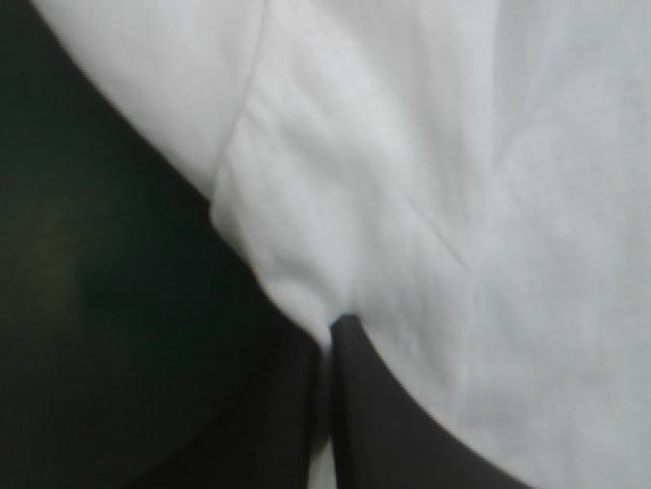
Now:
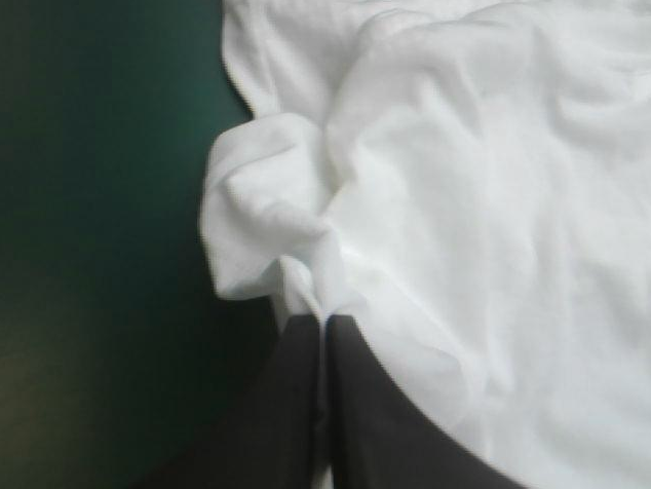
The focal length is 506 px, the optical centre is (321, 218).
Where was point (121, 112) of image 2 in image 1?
out of view
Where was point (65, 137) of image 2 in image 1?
out of view
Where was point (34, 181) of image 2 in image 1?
out of view
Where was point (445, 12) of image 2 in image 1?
out of view
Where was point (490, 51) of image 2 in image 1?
out of view
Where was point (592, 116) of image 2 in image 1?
out of view
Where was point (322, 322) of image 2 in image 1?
on the gripper
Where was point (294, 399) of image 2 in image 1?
on the gripper
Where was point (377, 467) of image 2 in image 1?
on the gripper
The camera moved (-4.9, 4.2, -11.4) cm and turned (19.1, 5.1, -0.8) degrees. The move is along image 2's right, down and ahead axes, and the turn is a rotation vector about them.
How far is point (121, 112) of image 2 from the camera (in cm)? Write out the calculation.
In image 1: out of view, so can't triangulate
Depth by eye ≈ 20.3 cm
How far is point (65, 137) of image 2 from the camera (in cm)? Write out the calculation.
In image 1: out of view, so can't triangulate
Depth by eye ≈ 19.9 cm
